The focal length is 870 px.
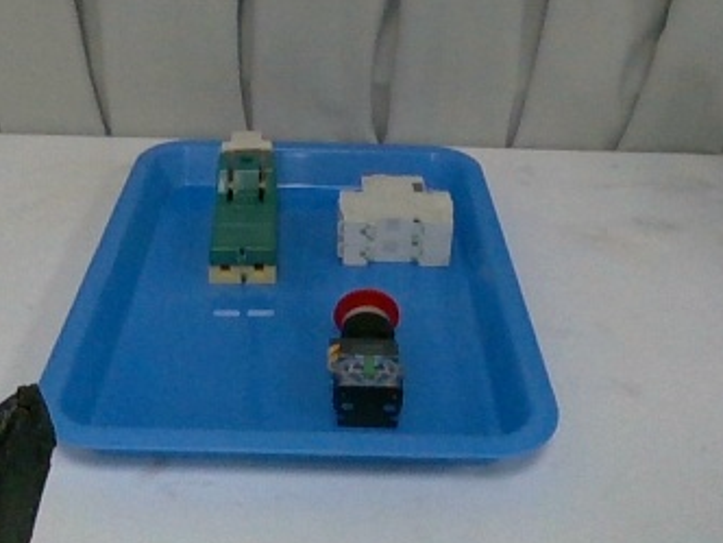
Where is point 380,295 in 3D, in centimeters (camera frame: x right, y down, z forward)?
(1.0, 1.3, 50.8)

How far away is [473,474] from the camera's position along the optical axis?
1.483 ft

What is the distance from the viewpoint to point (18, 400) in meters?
0.09

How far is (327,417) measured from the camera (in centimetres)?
47.6

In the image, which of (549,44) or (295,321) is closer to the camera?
(295,321)

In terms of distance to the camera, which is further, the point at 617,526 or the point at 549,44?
the point at 549,44

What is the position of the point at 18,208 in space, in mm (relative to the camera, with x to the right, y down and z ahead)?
(-259, -48, 640)

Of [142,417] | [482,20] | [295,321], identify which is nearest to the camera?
[142,417]

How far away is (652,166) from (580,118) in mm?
73

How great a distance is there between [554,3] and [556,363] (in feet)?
0.98

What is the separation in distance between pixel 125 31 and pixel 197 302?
0.825 feet

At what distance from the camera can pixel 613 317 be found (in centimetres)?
56.9

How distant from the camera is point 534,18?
2.259ft

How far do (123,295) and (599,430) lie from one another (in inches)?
11.44

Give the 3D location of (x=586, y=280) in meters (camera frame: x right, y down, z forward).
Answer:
(0.152, 0.005, 0.602)

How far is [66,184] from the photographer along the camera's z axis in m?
0.67

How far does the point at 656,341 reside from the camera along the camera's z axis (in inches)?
21.67

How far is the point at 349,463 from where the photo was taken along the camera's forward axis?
45.2 centimetres

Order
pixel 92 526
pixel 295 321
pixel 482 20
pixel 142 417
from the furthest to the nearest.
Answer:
pixel 482 20 → pixel 295 321 → pixel 142 417 → pixel 92 526

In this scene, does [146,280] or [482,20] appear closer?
[146,280]

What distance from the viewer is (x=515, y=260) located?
61.7cm

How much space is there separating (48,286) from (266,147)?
18.6 cm

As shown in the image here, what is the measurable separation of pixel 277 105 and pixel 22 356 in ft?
1.03
